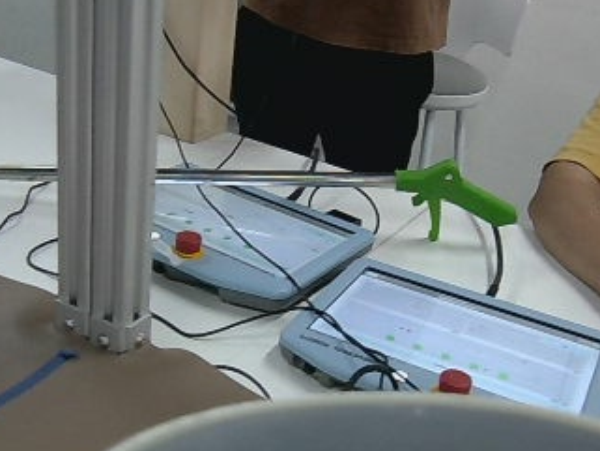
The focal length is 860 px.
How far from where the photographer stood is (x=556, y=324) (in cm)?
88.9

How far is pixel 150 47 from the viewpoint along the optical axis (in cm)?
53.5

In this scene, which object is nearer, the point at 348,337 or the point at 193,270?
the point at 348,337

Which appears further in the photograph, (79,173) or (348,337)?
(348,337)

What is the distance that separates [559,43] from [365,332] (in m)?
1.68

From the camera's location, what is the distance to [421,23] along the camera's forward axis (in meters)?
1.61

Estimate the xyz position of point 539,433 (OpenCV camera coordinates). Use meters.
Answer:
(0.039, 0.034, 0.140)

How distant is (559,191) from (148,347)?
722 millimetres

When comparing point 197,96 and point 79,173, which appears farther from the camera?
point 197,96

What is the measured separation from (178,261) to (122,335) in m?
0.31

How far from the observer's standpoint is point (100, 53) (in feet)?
1.76

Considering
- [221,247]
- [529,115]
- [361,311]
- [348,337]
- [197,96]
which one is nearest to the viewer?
[348,337]

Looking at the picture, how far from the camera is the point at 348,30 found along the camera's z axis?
1584mm

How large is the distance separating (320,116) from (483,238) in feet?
1.95

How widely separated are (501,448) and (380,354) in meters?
0.66

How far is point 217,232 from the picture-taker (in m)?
0.99

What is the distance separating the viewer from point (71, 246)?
604 mm

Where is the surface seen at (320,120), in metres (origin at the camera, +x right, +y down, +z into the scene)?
(0.039, -0.198, 1.661)

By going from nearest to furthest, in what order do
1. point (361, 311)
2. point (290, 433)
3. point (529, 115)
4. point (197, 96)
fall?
point (290, 433) → point (361, 311) → point (197, 96) → point (529, 115)

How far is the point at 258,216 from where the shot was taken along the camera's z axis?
3.437 ft

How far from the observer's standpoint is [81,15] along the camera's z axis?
53.7 centimetres

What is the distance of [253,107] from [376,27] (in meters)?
0.29

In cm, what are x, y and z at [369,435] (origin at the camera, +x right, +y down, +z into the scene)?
(1.2, 3.7, 14.9)
